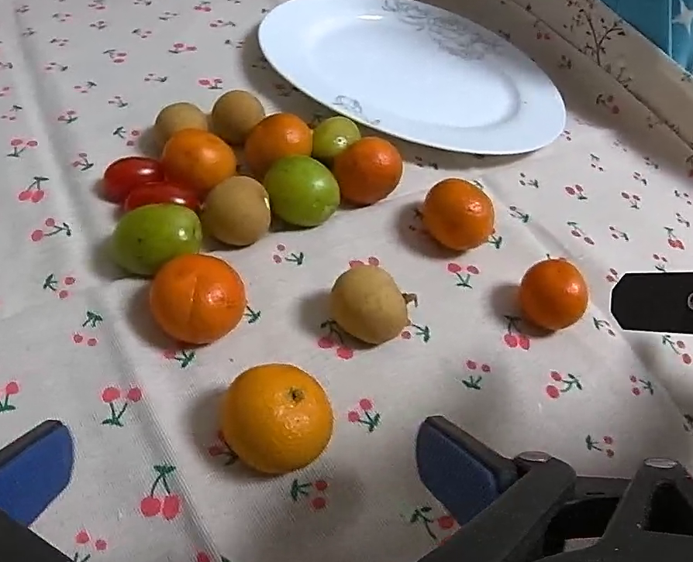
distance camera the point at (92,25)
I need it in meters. About 0.337 m from the camera.
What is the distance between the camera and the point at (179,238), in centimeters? Maybe 20.5 cm.
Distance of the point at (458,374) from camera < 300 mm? yes
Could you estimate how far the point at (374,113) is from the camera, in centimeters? That's 30.3 cm.
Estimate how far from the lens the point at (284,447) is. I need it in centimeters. It's 16.3 cm away.
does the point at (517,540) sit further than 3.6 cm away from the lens yes
